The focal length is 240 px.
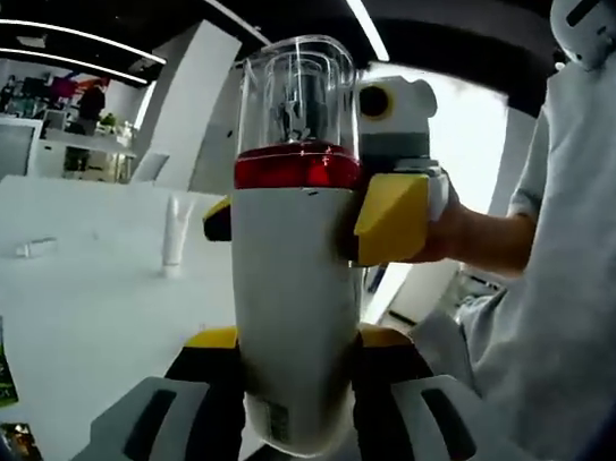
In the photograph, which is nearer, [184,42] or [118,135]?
[184,42]

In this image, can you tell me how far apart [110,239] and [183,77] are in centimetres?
269.5

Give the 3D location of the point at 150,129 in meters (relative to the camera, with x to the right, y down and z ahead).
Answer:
(-1.878, -1.179, 2.232)

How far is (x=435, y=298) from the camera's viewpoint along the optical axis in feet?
6.674

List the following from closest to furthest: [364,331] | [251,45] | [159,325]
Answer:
[364,331], [159,325], [251,45]

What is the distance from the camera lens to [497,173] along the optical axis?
184.5 centimetres

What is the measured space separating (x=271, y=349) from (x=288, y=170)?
56 millimetres

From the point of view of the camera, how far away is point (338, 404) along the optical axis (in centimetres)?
7.9

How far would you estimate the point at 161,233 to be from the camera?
0.625 meters

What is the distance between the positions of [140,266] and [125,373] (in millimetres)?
290

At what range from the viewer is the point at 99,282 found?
0.318m

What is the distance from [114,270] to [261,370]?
19.20 inches

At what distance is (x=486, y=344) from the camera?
169 mm

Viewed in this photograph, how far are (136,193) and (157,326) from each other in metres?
0.816

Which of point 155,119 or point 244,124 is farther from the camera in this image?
point 155,119

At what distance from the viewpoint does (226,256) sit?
0.673m

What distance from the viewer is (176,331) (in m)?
0.325

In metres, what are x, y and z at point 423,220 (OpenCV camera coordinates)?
(0.041, -0.003, 0.078)

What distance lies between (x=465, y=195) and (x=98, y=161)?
556.6cm

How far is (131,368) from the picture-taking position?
213mm

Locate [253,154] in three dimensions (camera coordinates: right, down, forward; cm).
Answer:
(-1.6, -2.2, 6.6)

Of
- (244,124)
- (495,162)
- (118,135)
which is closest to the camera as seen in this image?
(244,124)

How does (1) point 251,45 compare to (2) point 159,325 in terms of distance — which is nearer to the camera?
(2) point 159,325
